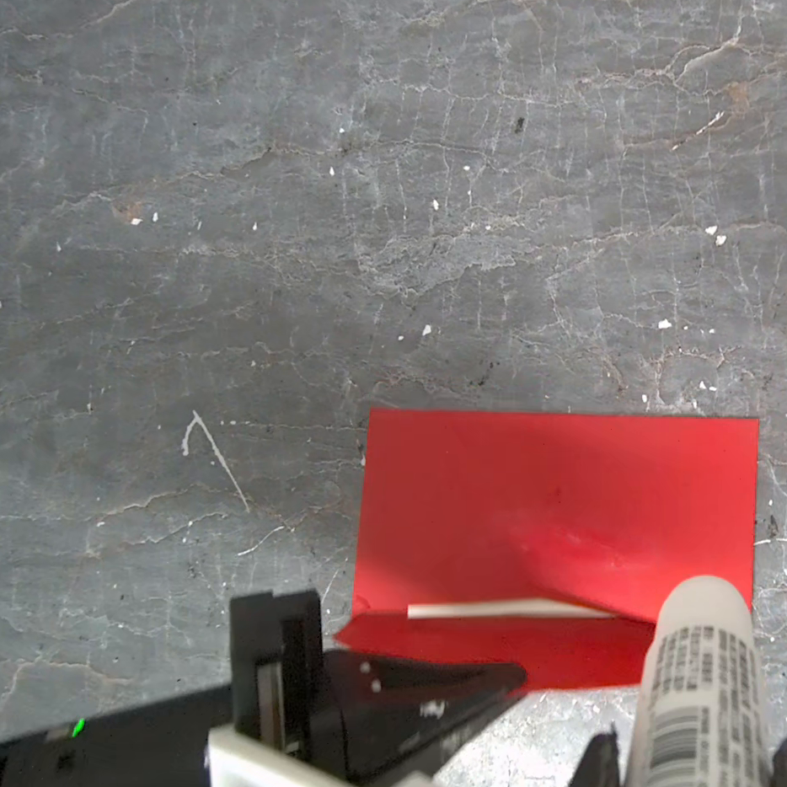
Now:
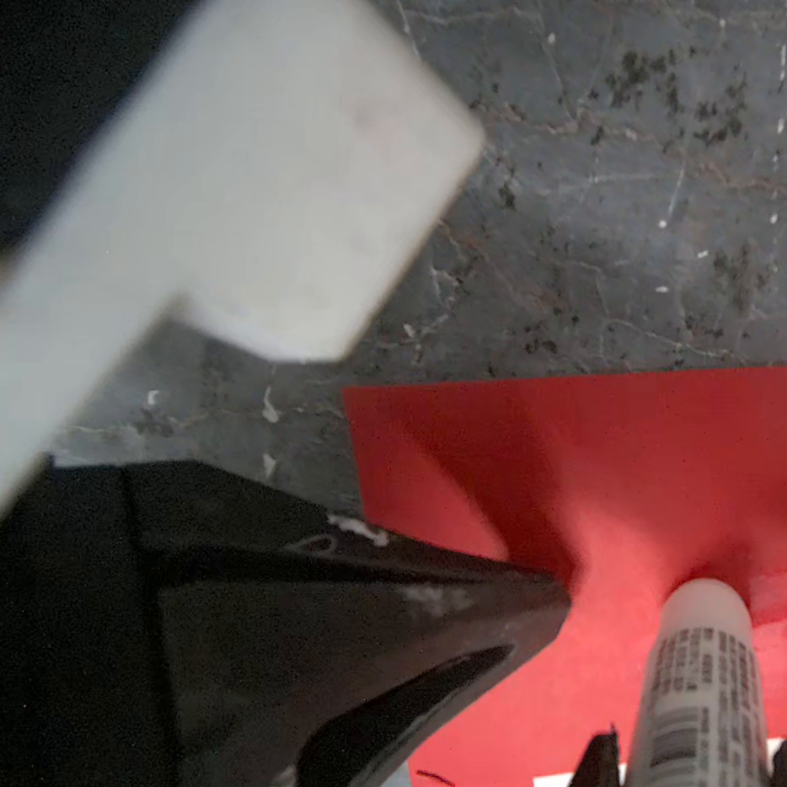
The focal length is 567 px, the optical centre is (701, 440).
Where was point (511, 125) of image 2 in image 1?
[407, 506]
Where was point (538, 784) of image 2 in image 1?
out of view
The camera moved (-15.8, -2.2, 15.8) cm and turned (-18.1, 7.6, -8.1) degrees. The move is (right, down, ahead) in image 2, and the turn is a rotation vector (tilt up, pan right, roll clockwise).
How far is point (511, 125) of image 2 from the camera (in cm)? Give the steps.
Match in image 1: (407, 506)
Lens distortion: small, but non-square pixels can throw off triangulation
Estimated depth ≈ 12.4 cm
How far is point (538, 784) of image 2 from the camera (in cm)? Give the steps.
Match in image 1: out of view, so can't triangulate
Estimated depth ≈ 15.6 cm
